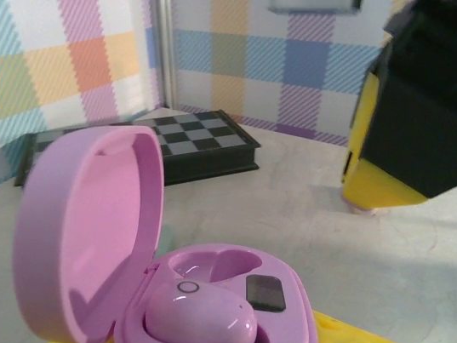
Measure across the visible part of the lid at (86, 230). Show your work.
Physical span ≈ 3.8 cm
Edges: (67, 342), (105, 126)
Span in pixels = √((105 − 67)² + (342 − 126)²) = 219 px
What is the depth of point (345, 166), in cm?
19.6
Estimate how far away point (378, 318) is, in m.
0.31
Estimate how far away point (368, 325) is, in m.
0.31
